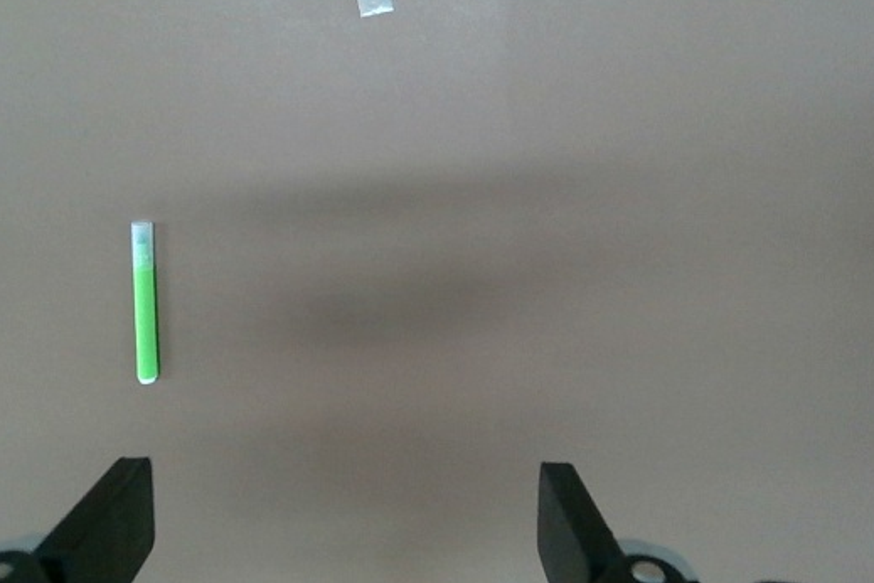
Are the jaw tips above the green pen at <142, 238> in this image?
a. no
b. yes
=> a
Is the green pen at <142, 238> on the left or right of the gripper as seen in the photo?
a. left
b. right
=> a
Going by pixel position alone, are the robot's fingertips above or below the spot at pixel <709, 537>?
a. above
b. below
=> a
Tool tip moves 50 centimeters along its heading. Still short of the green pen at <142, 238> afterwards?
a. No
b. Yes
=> a
